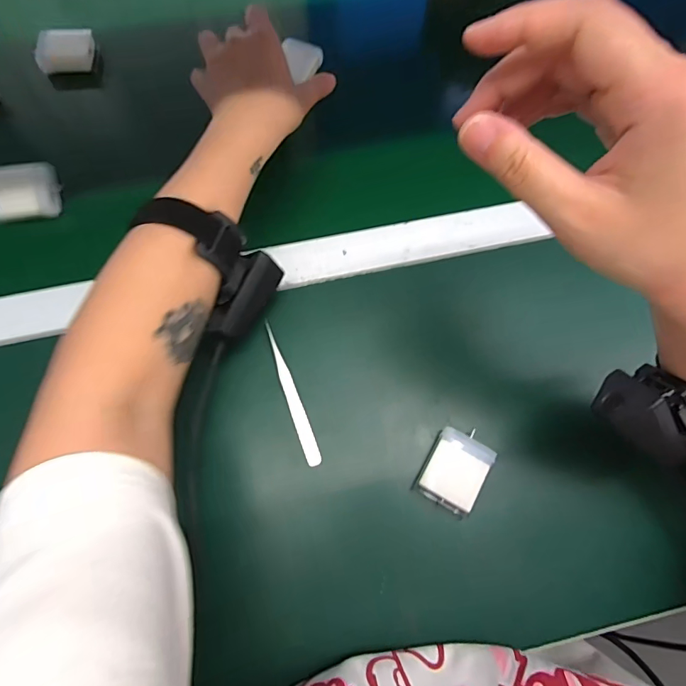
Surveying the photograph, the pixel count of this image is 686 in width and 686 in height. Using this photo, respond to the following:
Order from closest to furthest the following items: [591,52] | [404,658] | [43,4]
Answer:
[591,52]
[404,658]
[43,4]

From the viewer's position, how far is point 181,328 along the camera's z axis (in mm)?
257

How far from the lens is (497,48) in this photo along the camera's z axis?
0.167m

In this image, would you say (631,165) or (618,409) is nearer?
(631,165)

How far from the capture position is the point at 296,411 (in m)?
0.341

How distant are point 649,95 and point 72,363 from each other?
27.0cm

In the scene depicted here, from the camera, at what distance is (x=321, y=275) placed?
384 millimetres

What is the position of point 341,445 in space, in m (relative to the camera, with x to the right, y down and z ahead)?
(-0.001, 0.077, 0.336)

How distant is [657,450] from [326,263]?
0.898 ft

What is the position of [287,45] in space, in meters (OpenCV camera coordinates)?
(-0.056, -0.300, 0.449)

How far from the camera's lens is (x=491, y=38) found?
0.543ft

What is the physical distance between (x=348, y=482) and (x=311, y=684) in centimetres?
12.1

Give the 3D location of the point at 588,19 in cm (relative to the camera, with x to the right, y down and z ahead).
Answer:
(8.2, -10.9, 14.7)

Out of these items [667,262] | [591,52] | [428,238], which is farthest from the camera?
[428,238]

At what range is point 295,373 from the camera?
1.148ft

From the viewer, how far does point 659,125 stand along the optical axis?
150mm

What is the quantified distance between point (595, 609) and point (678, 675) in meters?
0.132

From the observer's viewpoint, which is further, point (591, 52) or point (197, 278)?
point (197, 278)

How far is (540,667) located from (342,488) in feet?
0.518

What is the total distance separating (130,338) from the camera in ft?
0.787

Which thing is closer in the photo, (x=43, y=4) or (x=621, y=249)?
(x=621, y=249)

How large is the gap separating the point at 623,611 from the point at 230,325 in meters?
0.340

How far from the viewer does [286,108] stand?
13.38 inches
